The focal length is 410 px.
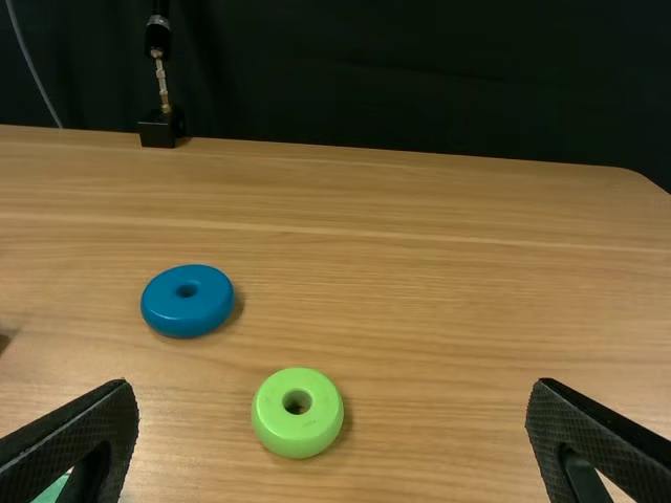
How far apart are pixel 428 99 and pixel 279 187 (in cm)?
32.9

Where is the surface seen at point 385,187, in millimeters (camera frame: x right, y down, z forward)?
(71, -83, 509)

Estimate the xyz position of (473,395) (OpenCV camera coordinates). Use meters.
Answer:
(0.097, 0.095, 0.271)

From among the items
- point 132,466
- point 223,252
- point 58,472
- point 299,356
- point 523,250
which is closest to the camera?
point 58,472

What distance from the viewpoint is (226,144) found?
0.586m

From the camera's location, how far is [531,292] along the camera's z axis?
36.1cm

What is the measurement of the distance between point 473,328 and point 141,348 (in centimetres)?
24.9

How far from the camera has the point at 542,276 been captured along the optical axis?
0.383m

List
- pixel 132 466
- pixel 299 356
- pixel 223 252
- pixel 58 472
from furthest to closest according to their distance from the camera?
pixel 223 252, pixel 299 356, pixel 132 466, pixel 58 472

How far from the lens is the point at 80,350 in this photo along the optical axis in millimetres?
279

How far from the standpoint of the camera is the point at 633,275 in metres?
0.395

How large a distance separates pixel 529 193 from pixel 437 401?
14.43 inches

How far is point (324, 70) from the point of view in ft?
2.132

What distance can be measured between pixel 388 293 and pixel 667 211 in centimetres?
42.1

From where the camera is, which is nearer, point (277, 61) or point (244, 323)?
point (244, 323)

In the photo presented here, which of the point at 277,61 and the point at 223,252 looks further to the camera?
the point at 277,61

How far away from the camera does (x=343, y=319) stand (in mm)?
320

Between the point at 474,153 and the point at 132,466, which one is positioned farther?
the point at 474,153

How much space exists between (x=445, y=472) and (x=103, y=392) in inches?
8.12

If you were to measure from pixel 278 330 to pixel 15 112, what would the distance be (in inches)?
28.62

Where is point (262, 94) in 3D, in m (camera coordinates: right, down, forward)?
(-0.110, -0.265, 0.675)

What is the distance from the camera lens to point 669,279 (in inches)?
15.44

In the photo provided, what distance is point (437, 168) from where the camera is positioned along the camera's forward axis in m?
0.569
